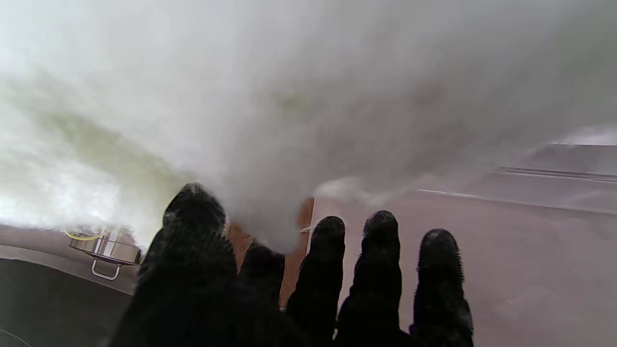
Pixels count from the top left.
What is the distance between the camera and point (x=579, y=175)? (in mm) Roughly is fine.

399 millimeters

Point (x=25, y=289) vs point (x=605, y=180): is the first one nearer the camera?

no

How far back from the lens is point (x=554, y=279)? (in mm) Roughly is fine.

385 millimeters

